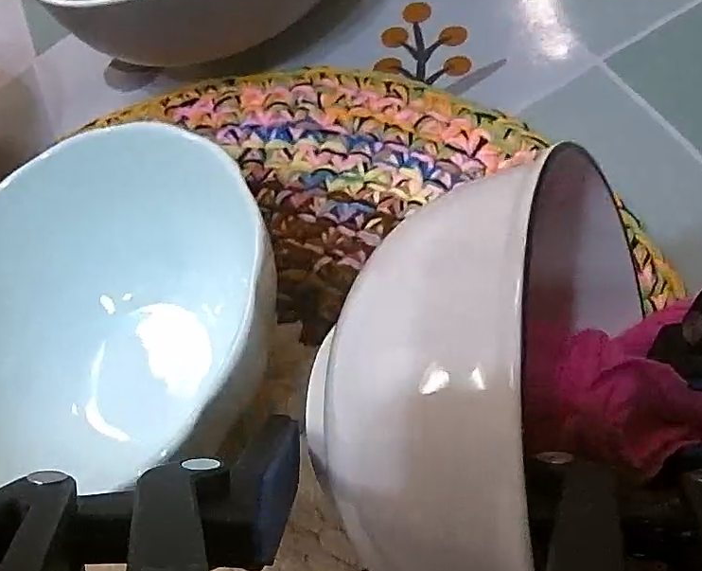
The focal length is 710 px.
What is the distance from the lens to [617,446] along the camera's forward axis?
133 millimetres

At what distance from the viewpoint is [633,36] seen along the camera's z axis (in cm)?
25.6

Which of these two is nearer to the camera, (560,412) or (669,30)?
(560,412)

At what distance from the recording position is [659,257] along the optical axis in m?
0.212

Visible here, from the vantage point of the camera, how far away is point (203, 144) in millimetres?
194

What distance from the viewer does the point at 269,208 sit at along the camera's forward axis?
0.255 metres

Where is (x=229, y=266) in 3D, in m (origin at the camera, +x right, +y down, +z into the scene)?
(-0.035, -0.005, 0.203)

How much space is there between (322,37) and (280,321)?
13.3 cm

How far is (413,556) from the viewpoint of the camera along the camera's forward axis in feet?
0.363

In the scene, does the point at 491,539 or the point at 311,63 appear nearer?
the point at 491,539

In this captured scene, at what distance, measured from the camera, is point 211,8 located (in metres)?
0.235

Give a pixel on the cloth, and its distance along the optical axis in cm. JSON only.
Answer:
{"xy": [626, 387], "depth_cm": 13.5}

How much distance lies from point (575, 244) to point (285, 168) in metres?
0.128

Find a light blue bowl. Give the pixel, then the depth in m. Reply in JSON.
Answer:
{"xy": [96, 302], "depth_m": 0.229}

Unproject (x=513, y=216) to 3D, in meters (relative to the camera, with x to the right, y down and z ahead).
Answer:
(0.027, -0.011, 0.114)

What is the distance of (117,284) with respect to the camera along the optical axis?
228 mm

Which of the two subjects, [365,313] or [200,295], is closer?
[365,313]

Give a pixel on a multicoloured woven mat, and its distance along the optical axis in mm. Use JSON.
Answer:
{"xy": [361, 141], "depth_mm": 258}

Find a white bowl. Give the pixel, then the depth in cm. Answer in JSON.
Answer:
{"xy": [437, 387], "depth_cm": 10.7}

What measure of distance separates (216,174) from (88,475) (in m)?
0.099
